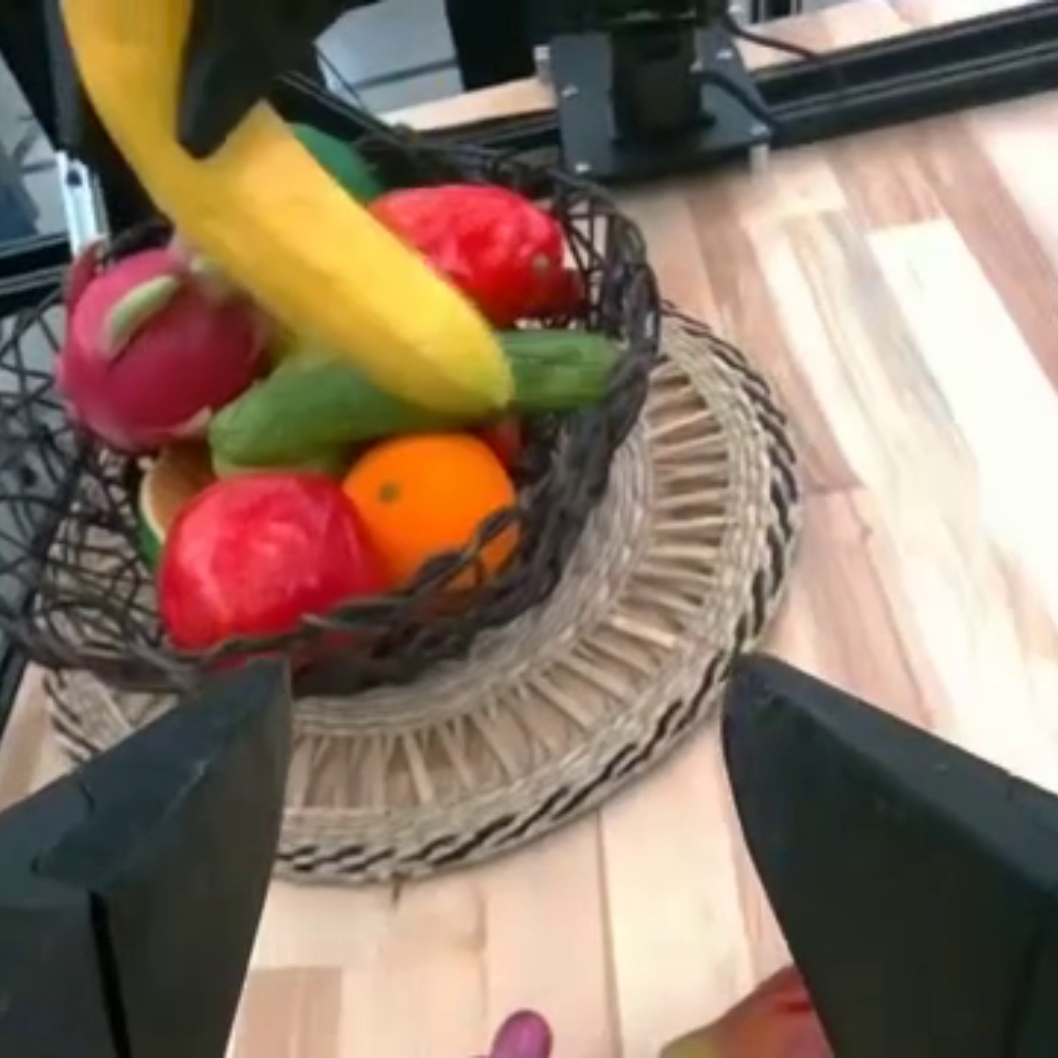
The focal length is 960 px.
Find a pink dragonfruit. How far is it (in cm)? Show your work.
Position in the image: (154, 348)
Endpoints: (128, 258), (187, 433)
Size in pixels = √((187 − 128)² + (433 − 258)²) = 185 px
Physical size ≈ 8.0 cm
Distance = focal length × physical size / size in pixels = 960 × 8.0 / 185 = 41.5 cm
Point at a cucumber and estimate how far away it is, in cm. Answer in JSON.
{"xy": [386, 398], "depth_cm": 35.7}
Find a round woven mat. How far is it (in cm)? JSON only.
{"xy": [650, 636], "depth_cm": 39.6}
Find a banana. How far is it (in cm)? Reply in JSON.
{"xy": [280, 204], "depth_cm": 27.8}
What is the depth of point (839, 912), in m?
0.08
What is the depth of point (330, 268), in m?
0.29
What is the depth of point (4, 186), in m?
1.75
